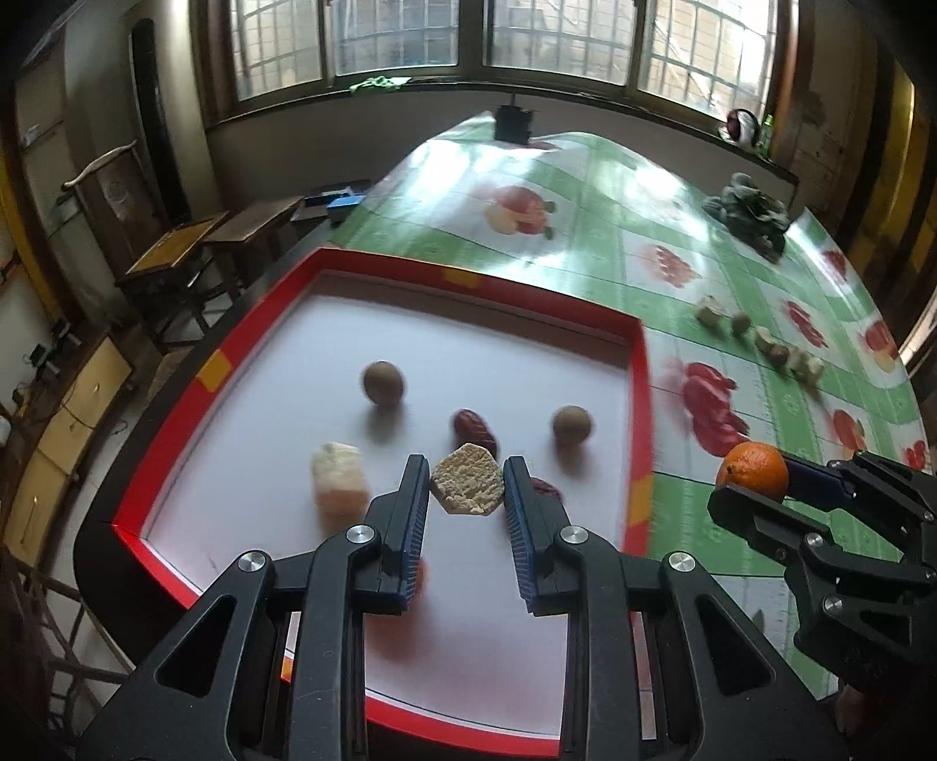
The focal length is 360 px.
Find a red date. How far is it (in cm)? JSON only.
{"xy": [474, 430], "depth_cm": 18.2}
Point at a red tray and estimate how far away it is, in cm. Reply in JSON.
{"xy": [469, 276], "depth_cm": 25.4}
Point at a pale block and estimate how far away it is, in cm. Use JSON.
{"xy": [340, 486], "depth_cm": 14.9}
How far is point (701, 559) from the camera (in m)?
0.153
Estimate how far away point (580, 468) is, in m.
0.188
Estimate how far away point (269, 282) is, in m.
0.300
